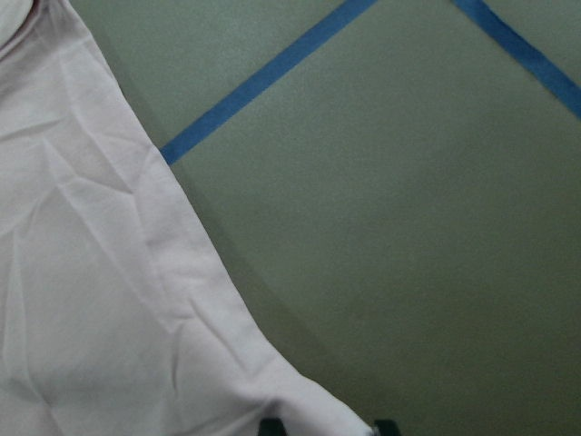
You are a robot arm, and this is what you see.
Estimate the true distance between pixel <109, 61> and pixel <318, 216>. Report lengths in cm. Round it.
13 centimeters
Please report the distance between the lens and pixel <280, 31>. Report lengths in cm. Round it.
20 centimeters
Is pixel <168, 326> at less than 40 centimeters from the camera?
Yes
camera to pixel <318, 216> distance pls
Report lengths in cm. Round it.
18 centimeters
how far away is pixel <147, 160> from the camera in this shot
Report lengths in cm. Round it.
19 centimeters
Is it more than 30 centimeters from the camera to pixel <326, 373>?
No
